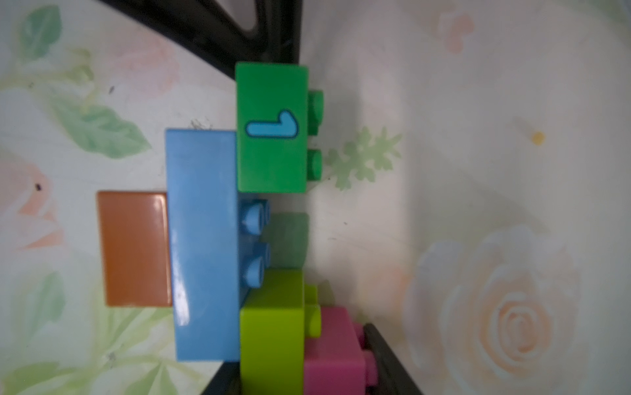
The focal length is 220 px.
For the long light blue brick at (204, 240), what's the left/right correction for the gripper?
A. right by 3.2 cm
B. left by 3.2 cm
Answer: B.
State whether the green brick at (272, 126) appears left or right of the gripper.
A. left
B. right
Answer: A.
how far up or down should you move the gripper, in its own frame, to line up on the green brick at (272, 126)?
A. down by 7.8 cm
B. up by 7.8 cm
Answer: B.
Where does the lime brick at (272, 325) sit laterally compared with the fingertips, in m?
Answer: Left by 0.012 m
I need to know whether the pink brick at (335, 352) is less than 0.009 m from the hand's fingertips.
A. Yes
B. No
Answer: B.
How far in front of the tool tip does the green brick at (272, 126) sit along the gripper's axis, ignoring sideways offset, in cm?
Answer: 0.7 cm
